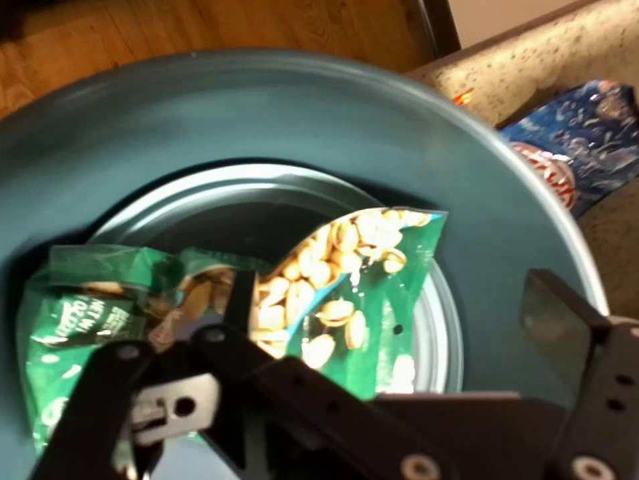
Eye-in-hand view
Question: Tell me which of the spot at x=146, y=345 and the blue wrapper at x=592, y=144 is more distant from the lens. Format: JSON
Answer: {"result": "blue wrapper at x=592, y=144"}

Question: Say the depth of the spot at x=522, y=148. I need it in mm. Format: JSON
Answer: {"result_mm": 318}

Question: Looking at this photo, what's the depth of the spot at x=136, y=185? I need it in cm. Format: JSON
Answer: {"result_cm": 22.0}

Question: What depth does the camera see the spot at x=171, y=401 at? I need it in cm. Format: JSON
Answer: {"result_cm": 11.1}

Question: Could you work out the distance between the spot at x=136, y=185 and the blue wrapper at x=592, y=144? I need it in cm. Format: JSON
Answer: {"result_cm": 28.5}

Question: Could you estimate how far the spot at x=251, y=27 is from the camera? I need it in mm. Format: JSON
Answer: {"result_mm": 1086}

